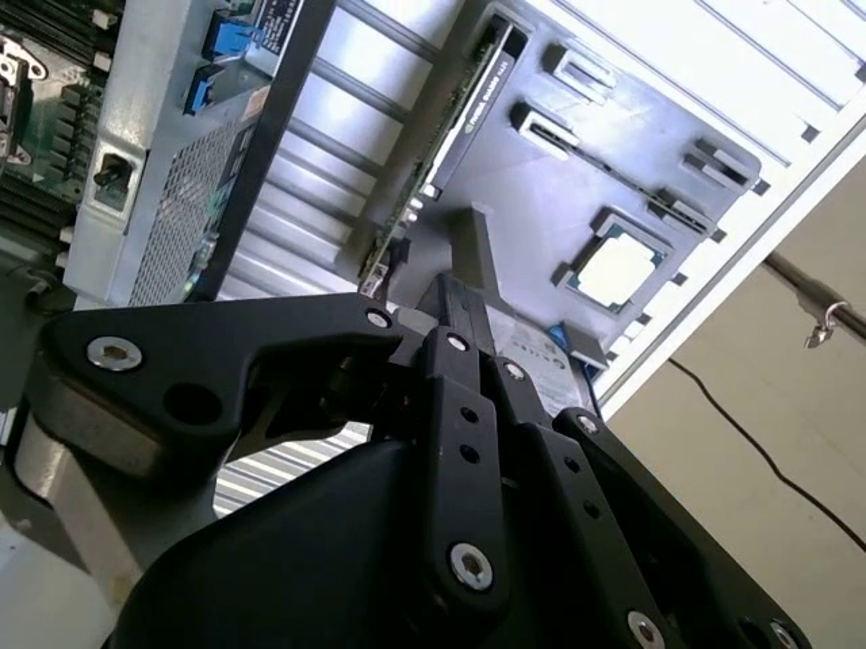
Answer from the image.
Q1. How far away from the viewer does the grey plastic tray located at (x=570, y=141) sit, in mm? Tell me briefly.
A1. 314 millimeters from the camera.

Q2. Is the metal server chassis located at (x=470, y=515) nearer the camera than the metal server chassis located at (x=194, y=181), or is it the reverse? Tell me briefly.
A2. That would be the metal server chassis located at (x=470, y=515).

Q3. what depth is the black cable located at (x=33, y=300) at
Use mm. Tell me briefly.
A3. I'd say 329 millimeters.

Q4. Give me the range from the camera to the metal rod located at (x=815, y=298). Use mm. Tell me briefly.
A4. Close to 517 millimeters.

